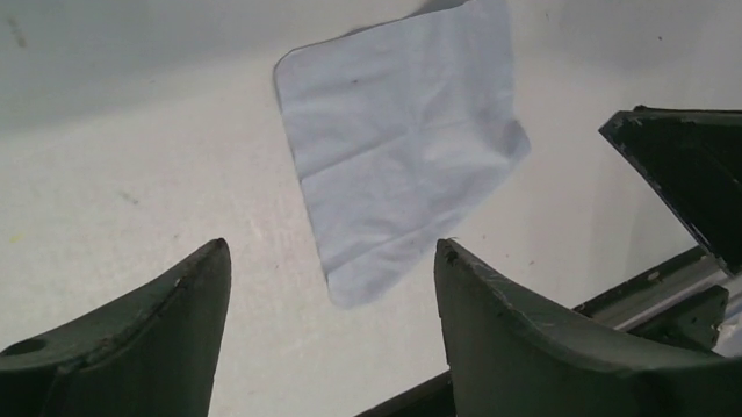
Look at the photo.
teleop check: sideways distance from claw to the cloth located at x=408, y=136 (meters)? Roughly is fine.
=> right: 0.04 m
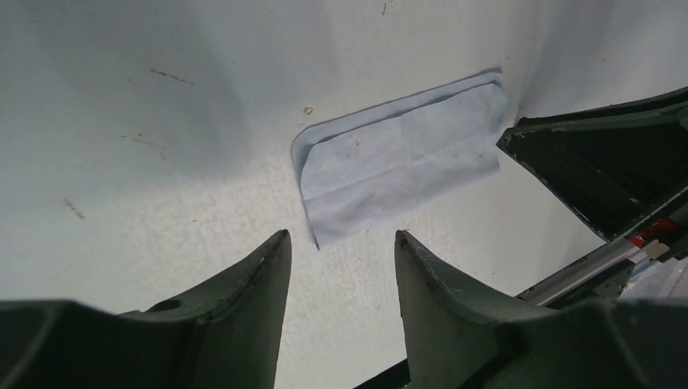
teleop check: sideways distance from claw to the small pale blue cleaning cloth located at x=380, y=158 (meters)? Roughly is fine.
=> right: 0.02 m
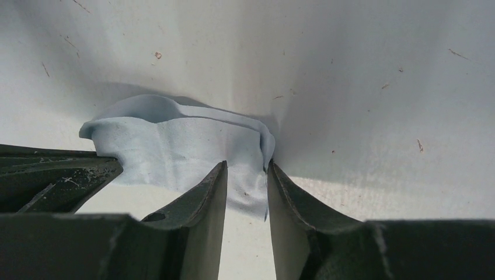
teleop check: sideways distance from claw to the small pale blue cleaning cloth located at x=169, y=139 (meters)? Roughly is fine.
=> left: 0.05 m
